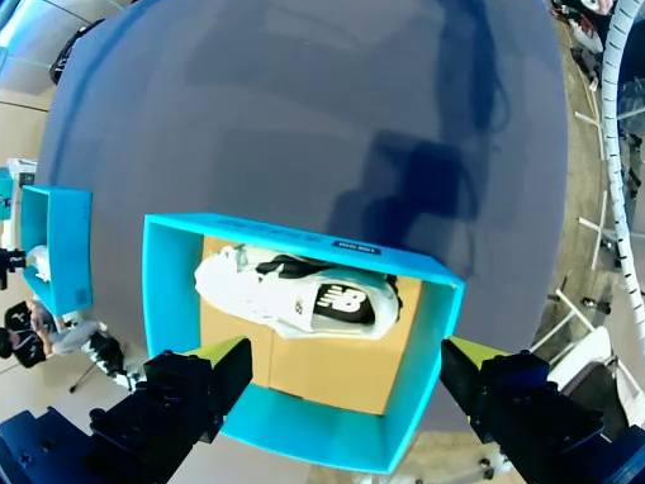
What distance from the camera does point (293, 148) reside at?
385 mm

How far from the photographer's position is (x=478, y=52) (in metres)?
0.313

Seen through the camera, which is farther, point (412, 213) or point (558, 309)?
point (558, 309)

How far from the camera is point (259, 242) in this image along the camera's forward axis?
0.259m

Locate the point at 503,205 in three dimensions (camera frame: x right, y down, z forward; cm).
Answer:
(27.2, -5.5, 33.6)

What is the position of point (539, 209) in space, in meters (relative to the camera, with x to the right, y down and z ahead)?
(0.344, -0.052, 0.323)

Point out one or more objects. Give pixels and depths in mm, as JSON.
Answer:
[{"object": "white shoe", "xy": [287, 297], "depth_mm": 296}]

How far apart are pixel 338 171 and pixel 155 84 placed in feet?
1.531

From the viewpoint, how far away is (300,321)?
0.932 ft

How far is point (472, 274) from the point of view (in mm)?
354

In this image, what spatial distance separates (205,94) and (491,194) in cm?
51.2

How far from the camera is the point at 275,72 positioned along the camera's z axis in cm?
37.9

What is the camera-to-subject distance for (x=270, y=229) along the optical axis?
338mm

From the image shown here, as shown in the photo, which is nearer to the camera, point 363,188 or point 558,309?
point 363,188

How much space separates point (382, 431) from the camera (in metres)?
0.352

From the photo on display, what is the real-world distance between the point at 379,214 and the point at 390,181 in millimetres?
50

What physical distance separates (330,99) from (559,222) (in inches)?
16.94

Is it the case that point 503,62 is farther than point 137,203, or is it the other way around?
point 137,203
